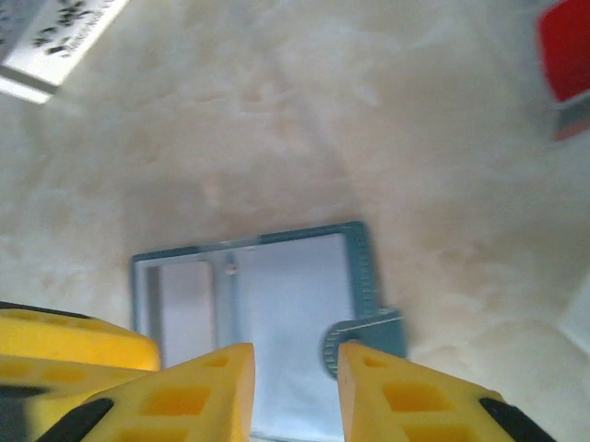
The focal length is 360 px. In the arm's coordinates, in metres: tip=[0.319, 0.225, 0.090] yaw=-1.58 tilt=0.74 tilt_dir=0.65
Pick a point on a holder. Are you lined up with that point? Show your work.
Holder: at (268, 314)
Spot straight below the gripper: (379, 323)
Gap right in the picture ≈ -0.055 m
Gap up in the picture ≈ 0.000 m
Picture right, in the arm's axes = (cos(yaw), sin(yaw)) = (cos(-1.58), sin(-1.58)) = (-0.009, -1.000)
Picture up, in the arm's axes = (-sin(yaw), cos(yaw)) = (1.000, -0.009)
Move = gap right × picture right + gap up × picture up = -0.055 × (-0.009, -1.000) + 0.000 × (1.000, -0.009) = (0.000, 0.055) m
New position = tip + move = (0.319, 0.225) + (0.000, 0.055) = (0.319, 0.280) m
Distance to move = √(0.000² + 0.055²) = 0.055 m
Lined up (within 0.02 m)? 0.055 ≥ 0.02, so no
